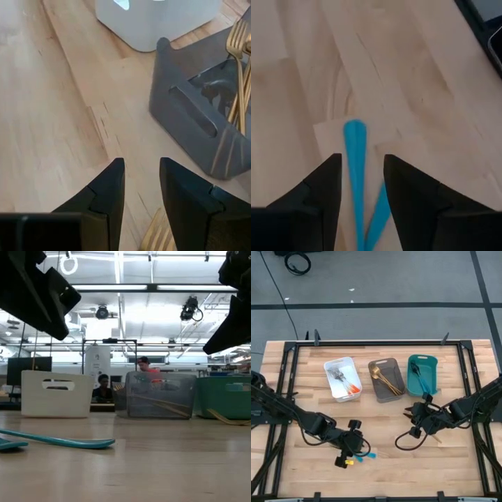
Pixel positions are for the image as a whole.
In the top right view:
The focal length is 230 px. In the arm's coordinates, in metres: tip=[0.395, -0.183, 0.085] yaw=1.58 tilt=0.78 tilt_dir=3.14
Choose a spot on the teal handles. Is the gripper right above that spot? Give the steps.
Teal handles: at (358, 167)
Where the gripper would land: (357, 191)
Error right in the image ≈ 0.001 m
Error up in the image ≈ 0.019 m
Image right, in the arm's axes = (cos(yaw), sin(yaw)) = (cos(1.58), sin(1.58)) = (-0.009, 1.000)
Image up, in the arm's axes = (-sin(yaw), cos(yaw)) = (-1.000, -0.009)
Move = error right × image right + error up × image up = 0.001 × (-0.009, 1.000) + 0.019 × (-1.000, -0.009) = (-0.019, 0.001) m
Target = tip + move = (0.395, -0.183) + (-0.019, 0.001) = (0.376, -0.182) m
Distance to move = √((-0.019)² + 0.001²) = 0.019 m
Lined up (within 0.02 m)? 0.019 < 0.02, so yes
